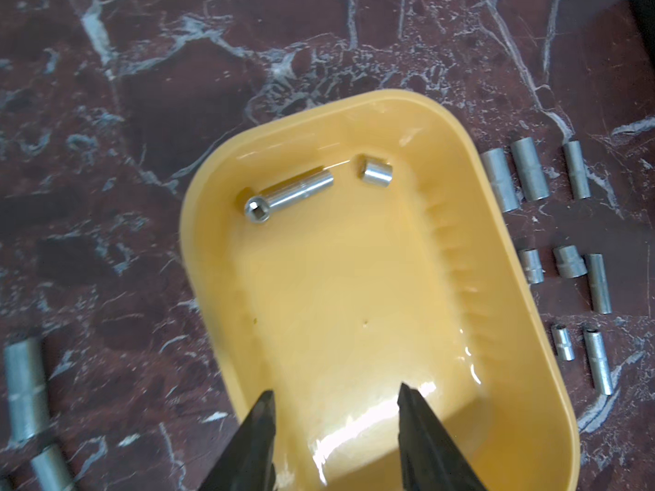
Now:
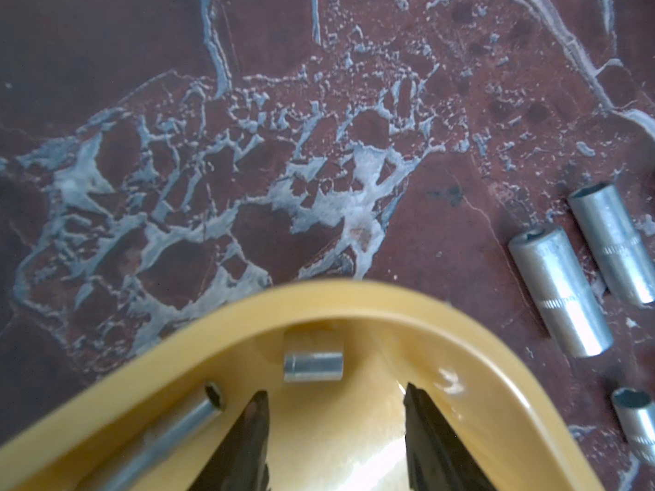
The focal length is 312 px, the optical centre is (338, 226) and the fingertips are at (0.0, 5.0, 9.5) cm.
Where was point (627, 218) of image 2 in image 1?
[538, 158]
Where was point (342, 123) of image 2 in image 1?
[404, 78]
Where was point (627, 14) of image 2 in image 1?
[556, 64]
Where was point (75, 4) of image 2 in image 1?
out of view
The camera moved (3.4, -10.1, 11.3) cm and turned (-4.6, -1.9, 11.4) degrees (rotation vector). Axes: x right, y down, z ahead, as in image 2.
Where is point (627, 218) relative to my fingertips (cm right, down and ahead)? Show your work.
Match in image 1: (538, 158)
Lens distortion: small
With the camera's turn undone = (538, 158) rotated by (4.6, 1.9, -11.4) degrees = (538, 88)
Shift in y = 88 − 218 = -130 px
Pixels from centre = 88 − 226 = -138 px
Depth = (focal length × move down − pixels from centre × move ahead) ÷ shift = (312 × (-10.1) − (-138) × 11.3) ÷ (-130) = (-3151.2 − (-1559.4)) ÷ (-130) = -1591.8 ÷ (-130) = 12.2 cm
Right of the camera = (x − centre x) × depth ÷ focal length = (627 − 338) × 12.2 ÷ 312 = 11.3 cm
Down from the camera = (y − centre y) × depth ÷ focal length = (218 − 226) × 12.2 ÷ 312 = -0.3 cm
From the fingertips = (right, down, depth) − fingertips = (11.3, -0.3, 12.2) − (0.0, 5.0, 9.5) = (11.3, -5.3, 2.7) cm
Would closing now pinch that exact spot? no
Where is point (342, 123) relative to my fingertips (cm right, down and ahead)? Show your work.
Match in image 1: (404, 78)
Lens distortion: small, but non-square pixels can throw off triangulation
Depth by eye ≈ 12.5 cm
Right of the camera ≈ 0.1 cm
Down from the camera ≈ -3.9 cm
From the fingertips = (right, down, depth) − fingertips = (0.1, -3.9, 12.5) − (0.0, 5.0, 9.5) = (0.1, -8.9, 3.0) cm
Would closing now pinch that exact spot? no
